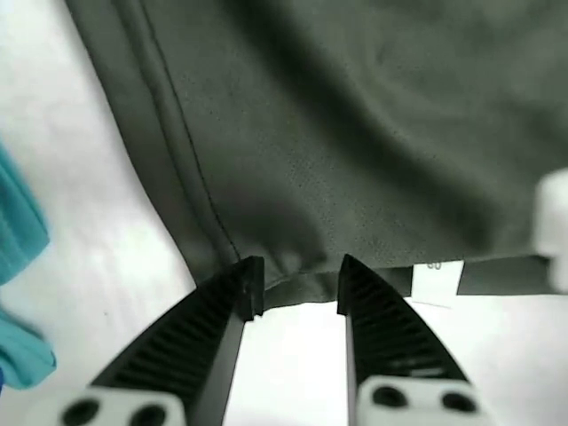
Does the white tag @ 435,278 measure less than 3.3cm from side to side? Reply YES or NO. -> YES
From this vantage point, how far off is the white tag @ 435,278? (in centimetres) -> 15.7
